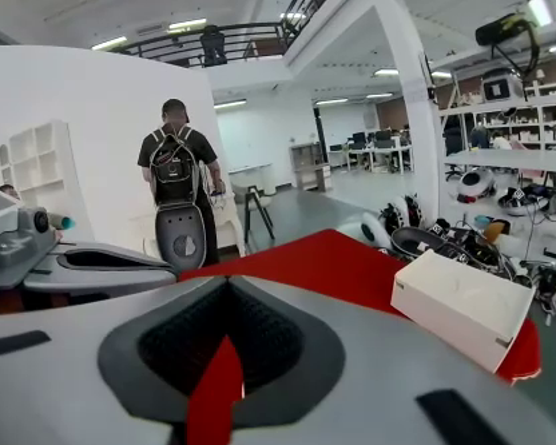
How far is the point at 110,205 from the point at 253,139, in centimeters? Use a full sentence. The estimated distance from the point at 253,139 to the point at 110,205 is 349.3 cm.
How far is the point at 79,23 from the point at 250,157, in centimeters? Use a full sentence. The estimated distance from the point at 250,157 to the point at 79,23 is 641.7 cm.
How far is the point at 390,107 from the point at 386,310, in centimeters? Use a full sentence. The estimated distance from the point at 386,310 to the point at 390,107 is 731.3 cm.
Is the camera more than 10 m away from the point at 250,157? No
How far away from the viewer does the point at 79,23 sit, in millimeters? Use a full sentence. The point at 79,23 sits 2047 mm from the camera.
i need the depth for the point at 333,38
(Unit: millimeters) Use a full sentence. Along the camera's viewing axis, the point at 333,38 is 1989 mm out.
